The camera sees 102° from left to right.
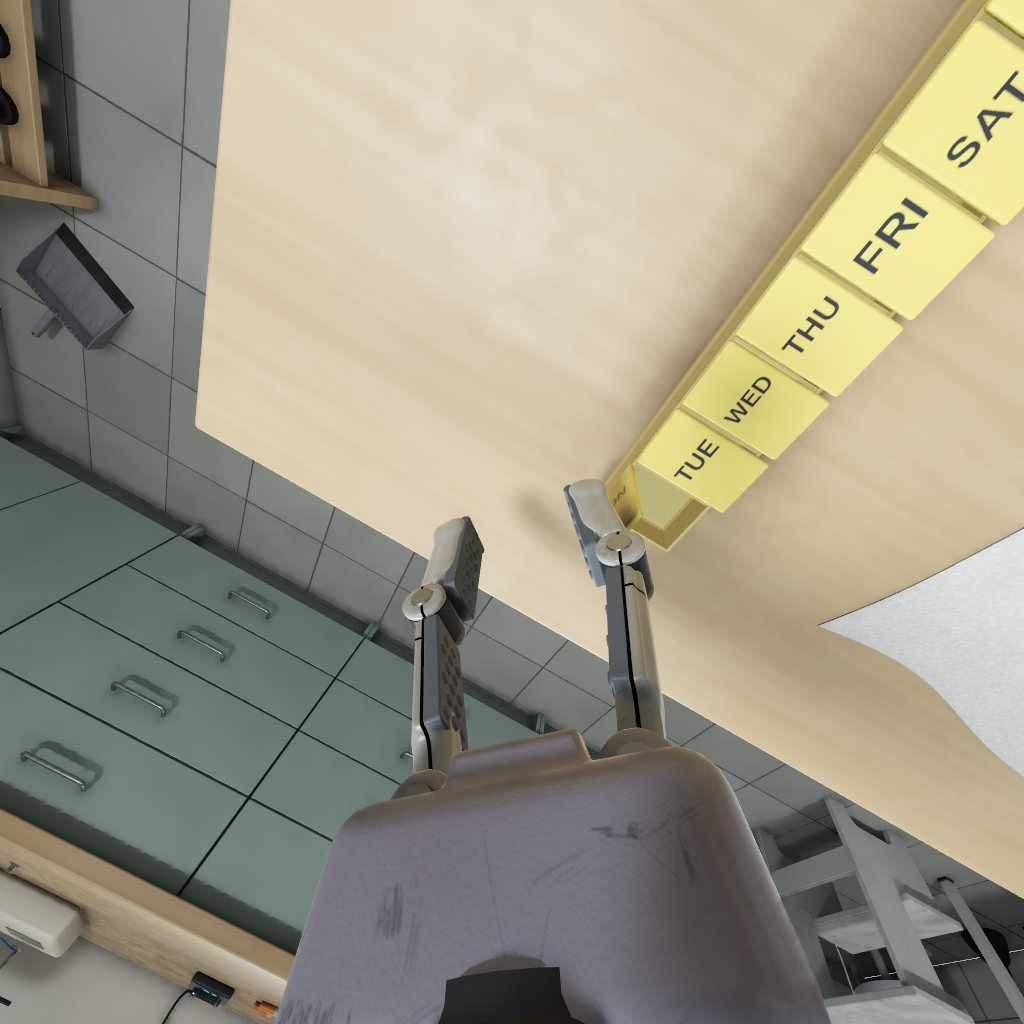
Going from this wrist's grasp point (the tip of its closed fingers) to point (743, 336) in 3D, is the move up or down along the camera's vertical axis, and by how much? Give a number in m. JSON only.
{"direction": "up", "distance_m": 0.066}

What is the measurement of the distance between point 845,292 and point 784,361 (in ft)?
0.073

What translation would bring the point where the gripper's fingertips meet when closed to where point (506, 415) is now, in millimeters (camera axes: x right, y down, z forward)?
(-6, -53, 54)

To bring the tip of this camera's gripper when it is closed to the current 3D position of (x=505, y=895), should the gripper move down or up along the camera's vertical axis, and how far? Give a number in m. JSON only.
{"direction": "down", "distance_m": 0.031}

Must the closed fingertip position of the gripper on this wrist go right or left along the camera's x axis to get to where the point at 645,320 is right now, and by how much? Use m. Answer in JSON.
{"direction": "right", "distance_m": 0.047}

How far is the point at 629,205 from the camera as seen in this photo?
0.140 meters

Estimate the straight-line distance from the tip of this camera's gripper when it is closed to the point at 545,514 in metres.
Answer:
0.074

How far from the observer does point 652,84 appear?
0.125 metres

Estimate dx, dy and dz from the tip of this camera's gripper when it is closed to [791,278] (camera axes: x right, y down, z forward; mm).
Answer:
(79, -79, -8)

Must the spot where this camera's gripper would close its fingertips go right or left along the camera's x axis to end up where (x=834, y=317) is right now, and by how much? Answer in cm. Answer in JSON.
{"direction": "right", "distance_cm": 9.4}

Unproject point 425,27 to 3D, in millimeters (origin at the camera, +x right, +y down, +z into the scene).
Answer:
(-28, -154, 130)

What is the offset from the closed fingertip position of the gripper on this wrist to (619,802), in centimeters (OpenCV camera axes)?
(0.9, 2.3, -8.2)

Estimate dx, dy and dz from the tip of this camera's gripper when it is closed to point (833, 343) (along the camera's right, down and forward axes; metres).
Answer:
(0.096, -0.062, -0.003)

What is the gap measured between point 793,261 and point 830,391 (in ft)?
0.138

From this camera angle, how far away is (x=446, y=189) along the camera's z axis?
0.149m

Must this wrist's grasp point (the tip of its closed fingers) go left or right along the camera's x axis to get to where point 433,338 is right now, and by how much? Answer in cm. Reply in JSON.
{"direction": "left", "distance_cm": 3.7}

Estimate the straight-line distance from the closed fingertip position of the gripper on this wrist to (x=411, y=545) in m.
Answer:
0.117

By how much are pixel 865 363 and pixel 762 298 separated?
0.038m

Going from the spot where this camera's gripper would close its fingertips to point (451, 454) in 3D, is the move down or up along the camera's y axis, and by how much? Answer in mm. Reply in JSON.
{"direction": "up", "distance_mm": 38}

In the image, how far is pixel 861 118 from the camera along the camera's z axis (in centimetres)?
11.9
